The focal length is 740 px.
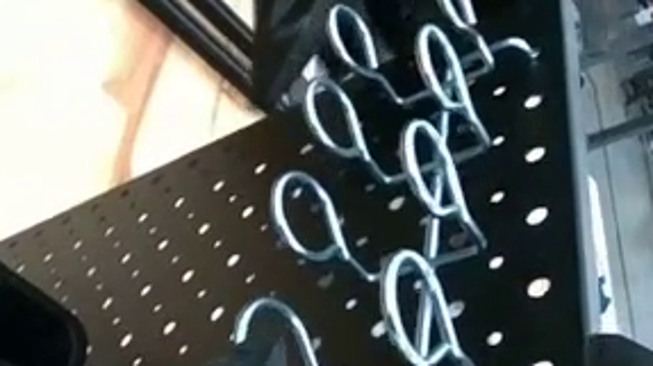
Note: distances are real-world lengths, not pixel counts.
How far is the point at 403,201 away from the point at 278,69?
3.15 inches

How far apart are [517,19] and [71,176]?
42.5 centimetres

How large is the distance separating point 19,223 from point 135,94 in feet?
0.625

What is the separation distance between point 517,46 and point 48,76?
1.506ft

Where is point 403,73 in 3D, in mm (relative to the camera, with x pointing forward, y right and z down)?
(300, 32, -44)

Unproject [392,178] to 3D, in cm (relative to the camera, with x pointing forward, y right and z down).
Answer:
(26.3, 2.4, -0.1)

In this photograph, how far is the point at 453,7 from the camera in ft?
1.030

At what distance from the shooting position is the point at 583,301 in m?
0.187

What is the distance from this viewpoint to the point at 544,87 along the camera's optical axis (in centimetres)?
25.8

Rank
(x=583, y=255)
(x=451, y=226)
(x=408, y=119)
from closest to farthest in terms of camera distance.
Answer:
(x=583, y=255), (x=451, y=226), (x=408, y=119)

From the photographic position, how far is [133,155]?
0.671 m

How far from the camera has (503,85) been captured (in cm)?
27.2

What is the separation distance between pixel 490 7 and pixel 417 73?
5.7cm

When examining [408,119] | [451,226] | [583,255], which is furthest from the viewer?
[408,119]

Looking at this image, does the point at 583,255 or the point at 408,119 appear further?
the point at 408,119

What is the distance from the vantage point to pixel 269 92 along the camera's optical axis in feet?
0.964

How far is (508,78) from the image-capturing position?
275mm

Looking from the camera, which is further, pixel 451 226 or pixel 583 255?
pixel 451 226

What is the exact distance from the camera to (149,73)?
28.44 inches

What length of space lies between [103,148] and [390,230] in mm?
452

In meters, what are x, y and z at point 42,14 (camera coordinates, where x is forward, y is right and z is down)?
(0.641, -0.239, -0.142)

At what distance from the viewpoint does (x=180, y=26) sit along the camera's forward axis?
760 millimetres
